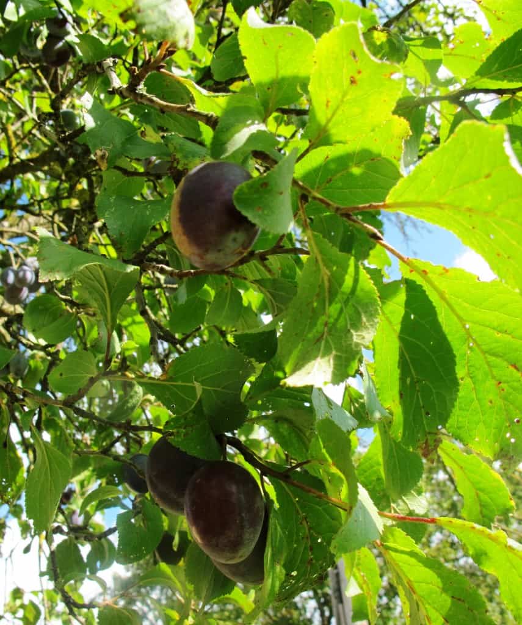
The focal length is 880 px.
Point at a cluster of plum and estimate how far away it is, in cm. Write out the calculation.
Location: (209, 506)
Edges: (150, 451), (264, 567)
Apparent span = sqrt((264 - 150)^2 + (567 - 451)^2) = 163 px
Actual span: about 7.1 cm
Depth = focal length * actual span / apparent span = 880 * 7.1 / 163 = 38.3 cm
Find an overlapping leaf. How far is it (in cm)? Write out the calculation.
Location: (328, 317)
Edges: (314, 384), (341, 254)
Apparent span = sqrt((341 - 314)^2 + (384 - 254)^2) = 133 px
Actual span: about 4.9 cm
Depth = focal length * actual span / apparent span = 880 * 4.9 / 133 = 32.4 cm
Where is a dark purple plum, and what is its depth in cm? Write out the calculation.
Location: (210, 216)
Edges: (209, 162), (213, 268)
Apparent span = sqrt((213 - 209)^2 + (268 - 162)^2) = 106 px
Actual span: about 3.8 cm
Depth = focal length * actual span / apparent span = 880 * 3.8 / 106 = 31.5 cm
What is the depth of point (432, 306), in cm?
35.7
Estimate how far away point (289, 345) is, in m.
0.326
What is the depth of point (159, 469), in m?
0.417
